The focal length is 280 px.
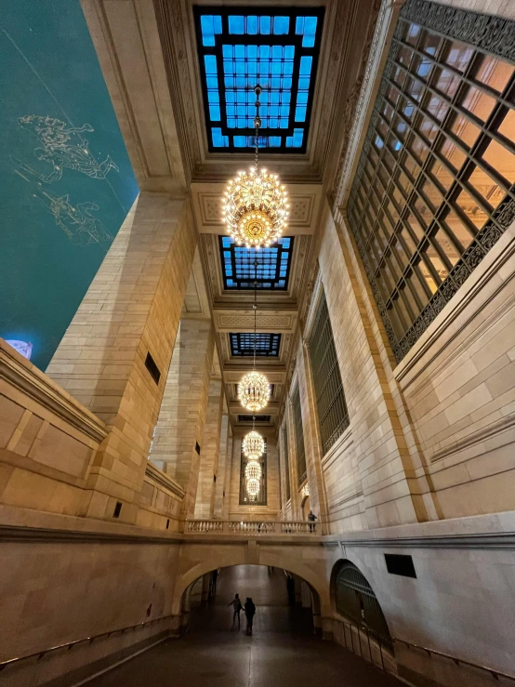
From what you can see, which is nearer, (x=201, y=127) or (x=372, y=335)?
(x=372, y=335)

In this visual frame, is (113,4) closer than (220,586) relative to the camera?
Yes

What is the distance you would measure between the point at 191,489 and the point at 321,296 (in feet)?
26.7

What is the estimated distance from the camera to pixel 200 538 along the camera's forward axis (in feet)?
26.9

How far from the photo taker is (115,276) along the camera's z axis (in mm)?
6527

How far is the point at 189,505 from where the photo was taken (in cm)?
917

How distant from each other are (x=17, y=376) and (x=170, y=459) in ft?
23.6

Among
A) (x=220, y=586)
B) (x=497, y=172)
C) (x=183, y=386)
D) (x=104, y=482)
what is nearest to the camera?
(x=497, y=172)

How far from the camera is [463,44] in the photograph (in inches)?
137

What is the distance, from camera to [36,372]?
3.10 metres

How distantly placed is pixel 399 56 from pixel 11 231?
13.9 metres

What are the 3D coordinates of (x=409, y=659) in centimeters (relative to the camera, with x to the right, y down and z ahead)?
(198, 412, 367)

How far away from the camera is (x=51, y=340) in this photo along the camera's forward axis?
14711 millimetres

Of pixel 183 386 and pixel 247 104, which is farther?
pixel 183 386

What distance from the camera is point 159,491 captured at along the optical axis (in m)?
6.87

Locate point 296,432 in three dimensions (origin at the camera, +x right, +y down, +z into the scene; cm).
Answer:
(213, 493, 1557)

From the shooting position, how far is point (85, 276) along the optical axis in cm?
1595

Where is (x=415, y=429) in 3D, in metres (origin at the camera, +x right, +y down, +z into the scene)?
(2.42, 1.31, 4.32)

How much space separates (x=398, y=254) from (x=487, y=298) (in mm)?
2497

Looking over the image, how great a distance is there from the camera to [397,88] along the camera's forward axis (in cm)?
523

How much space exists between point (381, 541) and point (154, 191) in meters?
10.0

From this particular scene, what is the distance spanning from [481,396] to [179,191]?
8916 millimetres

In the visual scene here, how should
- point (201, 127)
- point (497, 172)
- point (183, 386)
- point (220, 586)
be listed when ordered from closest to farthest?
point (497, 172), point (201, 127), point (183, 386), point (220, 586)
